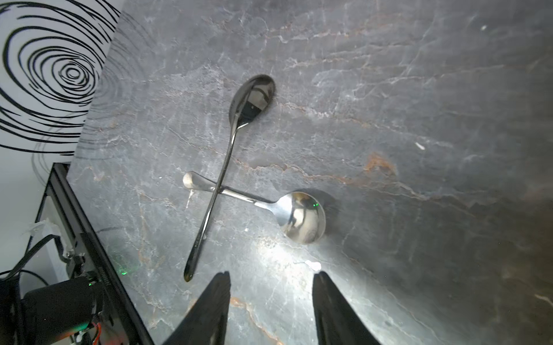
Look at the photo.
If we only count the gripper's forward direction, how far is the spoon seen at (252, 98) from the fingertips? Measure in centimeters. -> 12.4 cm from the fingertips.
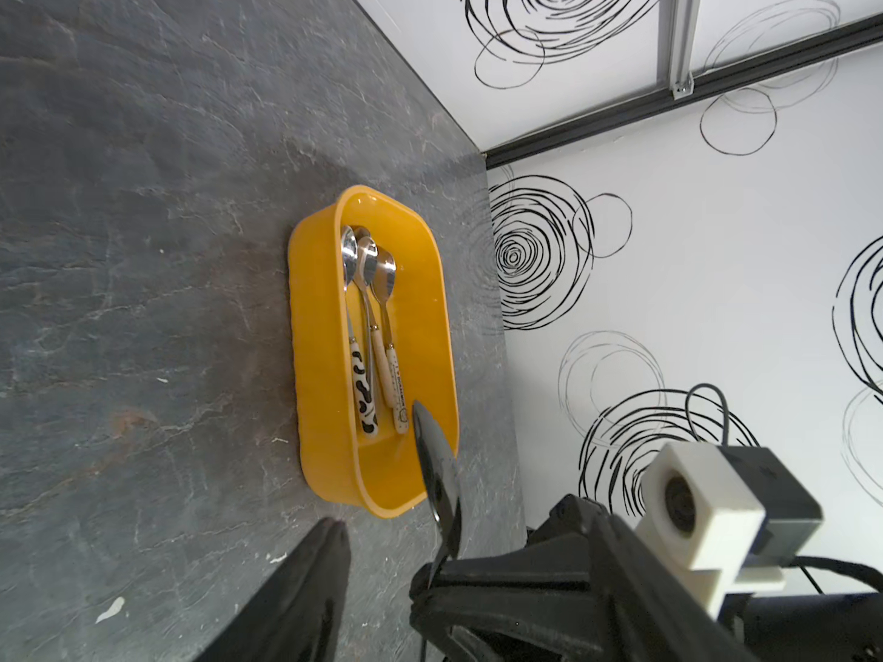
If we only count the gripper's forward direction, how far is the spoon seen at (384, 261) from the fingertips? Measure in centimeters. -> 33.1 cm from the fingertips.
